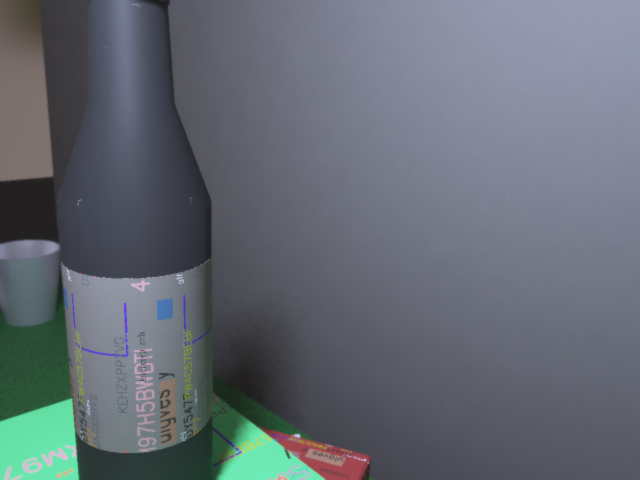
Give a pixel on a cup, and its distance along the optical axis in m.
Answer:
(29, 281), 0.610 m

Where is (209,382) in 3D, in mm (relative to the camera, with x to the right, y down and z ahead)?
(-49, 63, 259)

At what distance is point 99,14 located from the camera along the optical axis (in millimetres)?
208

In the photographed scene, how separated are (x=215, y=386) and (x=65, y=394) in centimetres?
12.6

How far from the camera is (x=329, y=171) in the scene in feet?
1.627

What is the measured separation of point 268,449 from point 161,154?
17.1cm

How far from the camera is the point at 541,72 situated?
355 millimetres

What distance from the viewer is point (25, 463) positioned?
0.290m

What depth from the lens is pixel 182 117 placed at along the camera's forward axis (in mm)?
641

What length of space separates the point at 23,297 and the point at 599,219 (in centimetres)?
54.9

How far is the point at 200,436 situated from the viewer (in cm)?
25.7

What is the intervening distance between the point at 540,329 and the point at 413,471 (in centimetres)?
17.9

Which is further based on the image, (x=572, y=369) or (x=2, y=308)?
(x=2, y=308)

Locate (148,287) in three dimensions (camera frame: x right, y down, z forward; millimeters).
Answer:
(-64, 18, 221)

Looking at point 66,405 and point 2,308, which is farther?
point 2,308

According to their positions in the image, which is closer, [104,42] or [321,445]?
[104,42]

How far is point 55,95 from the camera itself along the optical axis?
87.2 cm

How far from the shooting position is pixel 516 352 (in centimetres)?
39.8
